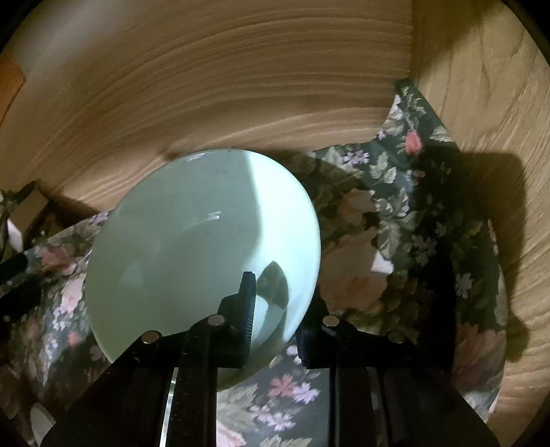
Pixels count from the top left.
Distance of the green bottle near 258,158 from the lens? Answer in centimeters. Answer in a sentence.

No green bottle in view, so I can't say.

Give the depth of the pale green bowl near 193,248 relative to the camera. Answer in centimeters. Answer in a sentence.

That's 15.6 cm.

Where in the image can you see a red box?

I can't tell, because I don't see any red box.

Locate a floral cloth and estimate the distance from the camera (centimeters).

398,220, 13.8 cm

